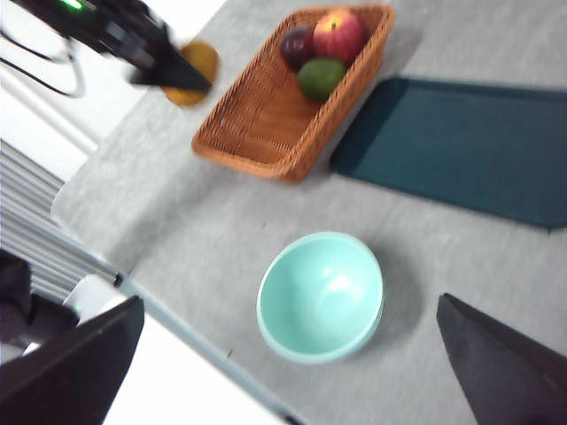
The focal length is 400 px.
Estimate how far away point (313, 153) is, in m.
0.500
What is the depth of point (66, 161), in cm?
141.3
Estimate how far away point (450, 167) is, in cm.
42.4
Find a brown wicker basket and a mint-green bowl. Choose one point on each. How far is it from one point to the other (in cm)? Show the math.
Brown wicker basket: at (264, 132), depth ≈ 58.6 cm
Mint-green bowl: at (320, 303), depth ≈ 40.3 cm
Offset across the image ≈ 22.0 cm
Depth offset = 58.6 − 40.3 = 18.3 cm
Distance = √(offset across the image² + depth offset²) = √(22.0² + 18.3²) = 28.6 cm
